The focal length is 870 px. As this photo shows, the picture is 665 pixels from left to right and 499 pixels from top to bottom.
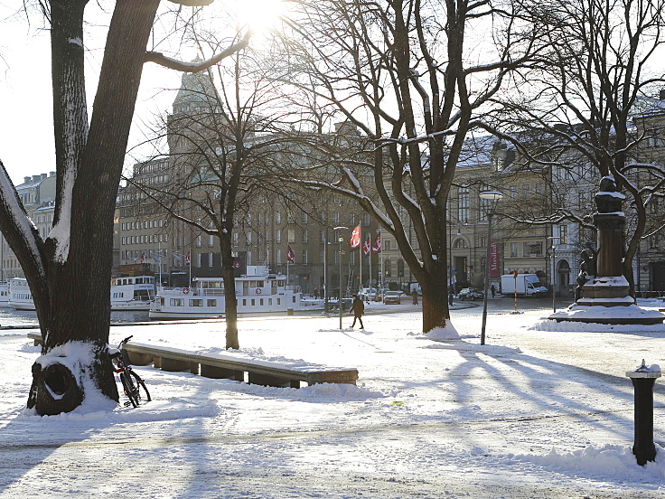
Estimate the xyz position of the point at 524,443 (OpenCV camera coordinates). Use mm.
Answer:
(1852, 1869, 8372)

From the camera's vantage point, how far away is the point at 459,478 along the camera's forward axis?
22.6ft

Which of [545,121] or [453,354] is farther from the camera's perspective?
[545,121]

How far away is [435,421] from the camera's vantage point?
972 cm

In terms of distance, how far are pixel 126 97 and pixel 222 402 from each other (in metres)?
4.01

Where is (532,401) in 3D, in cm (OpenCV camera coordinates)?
(264, 201, 1145)

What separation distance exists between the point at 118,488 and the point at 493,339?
19239 millimetres

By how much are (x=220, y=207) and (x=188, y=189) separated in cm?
143

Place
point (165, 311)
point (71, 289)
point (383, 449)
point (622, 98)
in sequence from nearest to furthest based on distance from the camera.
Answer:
1. point (383, 449)
2. point (71, 289)
3. point (622, 98)
4. point (165, 311)

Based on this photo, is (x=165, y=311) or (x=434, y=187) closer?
(x=434, y=187)

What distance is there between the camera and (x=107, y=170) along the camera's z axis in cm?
1057

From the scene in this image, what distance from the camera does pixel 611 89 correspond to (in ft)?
108

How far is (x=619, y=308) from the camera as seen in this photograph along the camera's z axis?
30835 millimetres

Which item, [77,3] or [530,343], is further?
[530,343]

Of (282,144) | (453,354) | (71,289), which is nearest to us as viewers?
(71,289)

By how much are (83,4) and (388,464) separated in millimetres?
7041

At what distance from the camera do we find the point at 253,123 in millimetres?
19706

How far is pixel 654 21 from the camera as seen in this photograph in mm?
12495

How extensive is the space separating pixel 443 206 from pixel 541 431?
1453 centimetres

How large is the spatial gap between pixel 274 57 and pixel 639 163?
19.6 m

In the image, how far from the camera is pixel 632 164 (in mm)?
31313

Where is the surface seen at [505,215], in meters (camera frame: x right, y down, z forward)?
(6.85, -1.34, 34.22)

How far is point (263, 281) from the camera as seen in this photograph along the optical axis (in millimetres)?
68241
